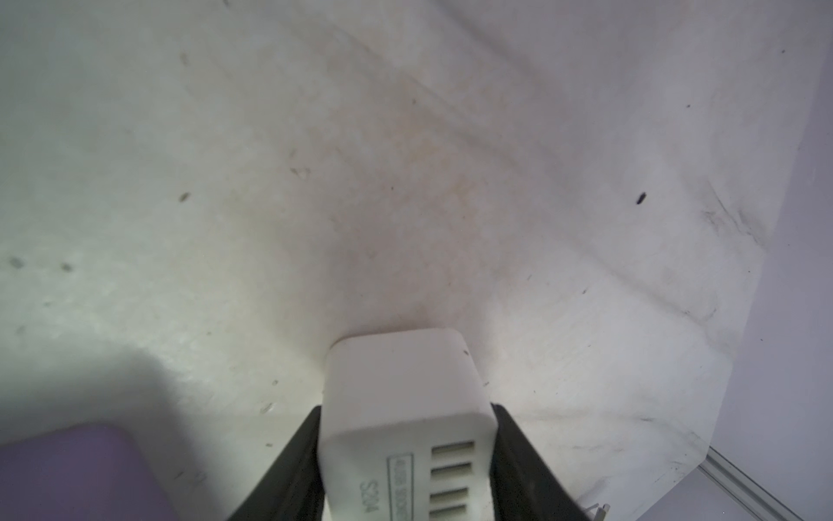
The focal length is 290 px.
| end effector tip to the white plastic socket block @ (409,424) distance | 2.5cm |
